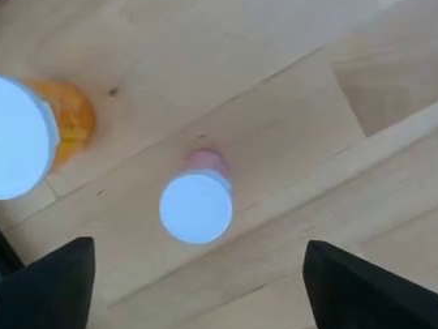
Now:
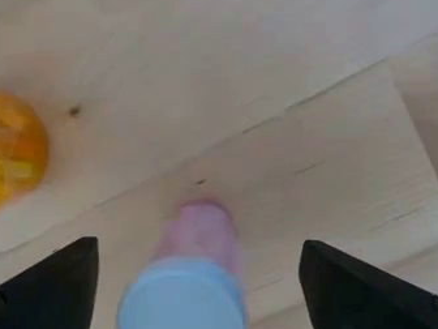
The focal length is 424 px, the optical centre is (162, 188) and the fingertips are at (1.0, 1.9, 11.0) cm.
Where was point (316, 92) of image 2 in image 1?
[277, 70]
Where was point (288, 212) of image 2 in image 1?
[262, 153]
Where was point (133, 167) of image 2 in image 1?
[155, 128]
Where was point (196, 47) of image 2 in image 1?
[195, 45]
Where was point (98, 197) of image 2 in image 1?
[132, 151]
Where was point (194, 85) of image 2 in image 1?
[195, 70]
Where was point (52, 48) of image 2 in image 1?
[96, 49]
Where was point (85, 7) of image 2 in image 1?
[118, 21]
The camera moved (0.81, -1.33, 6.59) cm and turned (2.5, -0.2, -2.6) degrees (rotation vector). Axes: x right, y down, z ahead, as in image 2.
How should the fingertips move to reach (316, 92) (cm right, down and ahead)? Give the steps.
Match in image 1: (277, 70)
Lens distortion: small
Corrected for the turn = (277, 70) rotated by (-2.5, 0.2, 2.6) degrees = (282, 95)
Shift in x = 282 - 316 = -34 px
Pixels from centre = 282 - 162 = 120 px
Depth = (focal length × move right - pixels from centre × move ahead) / shift = (424 × 0.81 - 120 × 6.59) / (-34) = (343.44 - 790.8) / (-34) = -447.36 / (-34) = 13.2 cm
Right of the camera = (x - centre x) × depth / focal length = (316 - 162) × 13.2 / 424 = 4.8 cm
Down from the camera = (y - centre y) × depth / focal length = (92 - 188) × 13.2 / 424 = -3.0 cm
From the fingertips = (right, down, depth) - fingertips = (4.8, -3.0, 13.2) - (1.0, 1.9, 11.0) = (3.8, -4.9, 2.2) cm
Between the fingers? no
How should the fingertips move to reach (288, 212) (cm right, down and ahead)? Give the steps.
Match in image 1: (262, 153)
Lens distortion: small
Corrected for the turn = (262, 153) rotated by (-2.5, 0.2, 2.6) degrees = (264, 176)
Shift in y = 176 - 212 = -36 px
Pixels from centre = 176 - 188 = -12 px
Depth = (focal length × move down - pixels from centre × move ahead) / shift = (424 × (-1.33) - (-12) × 6.59) / (-36) = (-563.92 - (-79.08)) / (-36) = -484.84 / (-36) = 13.5 cm
Right of the camera = (x - centre x) × depth / focal length = (288 - 162) × 13.5 / 424 = 4.0 cm
Down from the camera = (y - centre y) × depth / focal length = (212 - 188) × 13.5 / 424 = 0.8 cm
From the fingertips = (right, down, depth) - fingertips = (4.0, 0.8, 13.5) - (1.0, 1.9, 11.0) = (3.0, -1.1, 2.5) cm
Between the fingers? no
